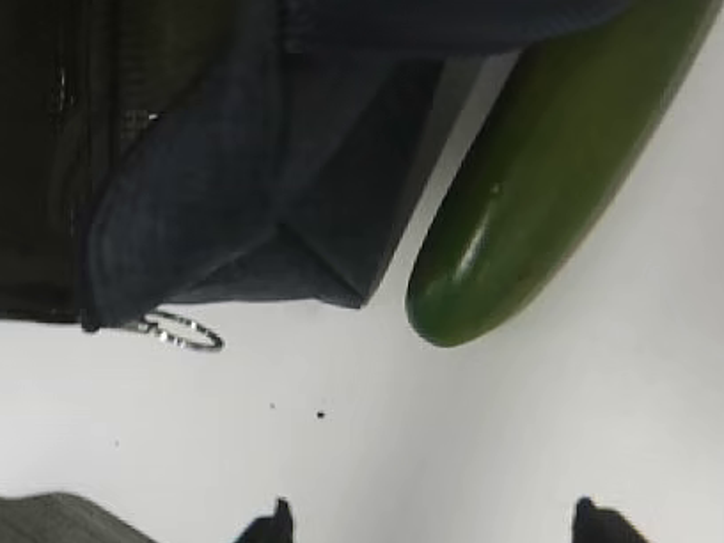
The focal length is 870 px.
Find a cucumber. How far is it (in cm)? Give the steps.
Pixel: (581, 103)
Edge pixels: (491, 119), (614, 193)
Apparent span = √((614 − 491)² + (193 − 119)²) = 144 px
Physical span ≈ 4.6 cm
Depth = focal length × physical span / apparent span = 870 × 4.6 / 144 = 27.8 cm
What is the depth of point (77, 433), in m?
0.403
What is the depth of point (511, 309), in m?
0.290
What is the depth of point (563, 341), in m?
0.308
